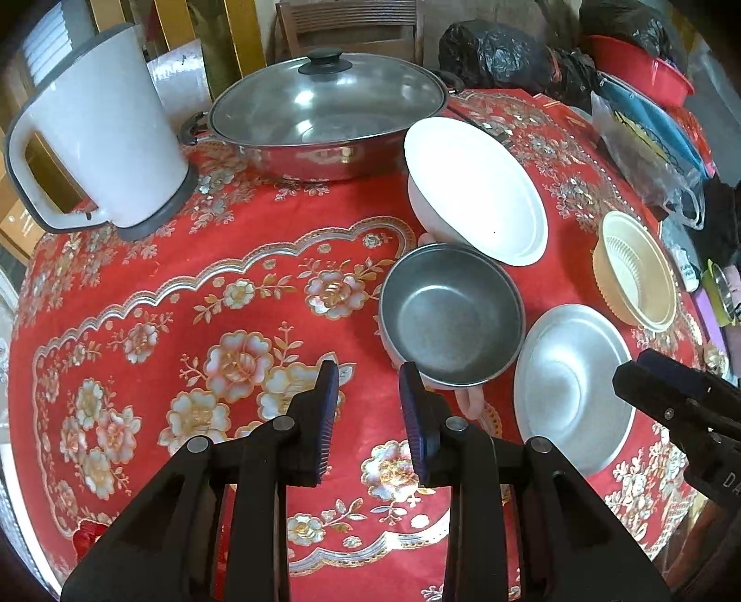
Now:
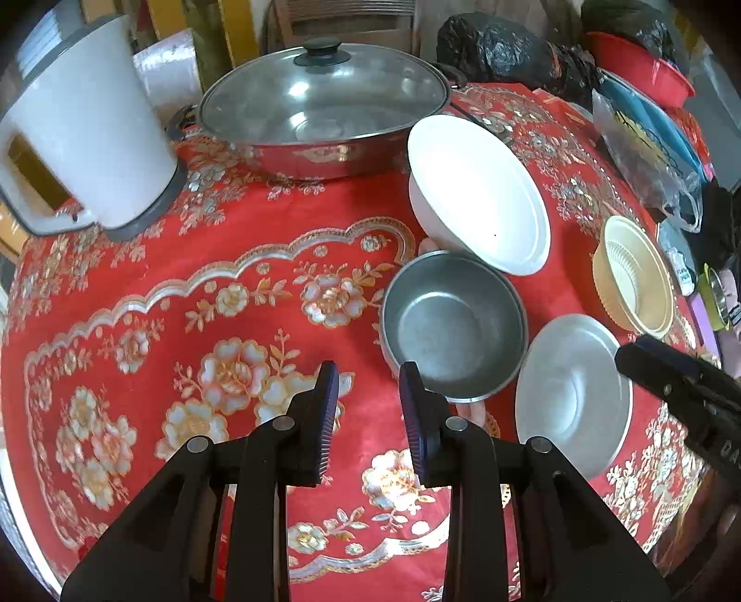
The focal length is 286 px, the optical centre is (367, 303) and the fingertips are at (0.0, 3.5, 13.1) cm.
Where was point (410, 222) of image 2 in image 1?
[410, 220]
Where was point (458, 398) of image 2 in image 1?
[456, 384]
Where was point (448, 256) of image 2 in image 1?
[446, 248]
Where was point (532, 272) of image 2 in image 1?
[530, 263]
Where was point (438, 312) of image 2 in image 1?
[437, 304]
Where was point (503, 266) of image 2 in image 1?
[501, 257]
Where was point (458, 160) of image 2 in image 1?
[456, 161]
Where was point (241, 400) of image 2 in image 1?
[244, 388]
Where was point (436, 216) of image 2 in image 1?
[435, 213]
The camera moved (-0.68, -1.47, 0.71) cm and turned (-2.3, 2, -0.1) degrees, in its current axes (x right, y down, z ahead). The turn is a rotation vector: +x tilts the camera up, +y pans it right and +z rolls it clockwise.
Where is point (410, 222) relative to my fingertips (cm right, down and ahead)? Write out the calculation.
Match in image 1: (410, 220)
Lens distortion: small
With the camera's turn undone = (410, 220) rotated by (2.3, -2, 0.1) degrees = (400, 208)
Parallax in y = 208 - 222 = -14 px
Pixels from centre = 208 - 303 = -95 px
Depth = (focal length · move down - pixels from centre · move ahead) / parallax = (286 · (-1.47) - (-95) · 0.71) / (-14) = (-420.42 - (-67.45)) / (-14) = -352.97 / (-14) = 25.2 cm
Right of the camera ≈ 3.9 cm
Down from the camera ≈ -7.4 cm
From the fingertips = (right, down, depth) - fingertips = (3.9, -7.4, 25.2) - (0.0, 3.5, 13.1) = (3.9, -10.9, 12.1) cm
Would closing now pinch that exact spot? no
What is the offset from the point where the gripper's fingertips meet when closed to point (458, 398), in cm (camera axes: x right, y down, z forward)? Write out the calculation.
Match in image 1: (456, 384)
Lens distortion: too large to triangulate
Depth ≈ 15.3 cm
Right of the camera ≈ 5.3 cm
Down from the camera ≈ 5.5 cm
From the fingertips = (right, down, depth) - fingertips = (5.3, 5.5, 15.3) - (0.0, 3.5, 13.1) = (5.3, 2.0, 2.2) cm
Would closing now pinch that exact spot? no
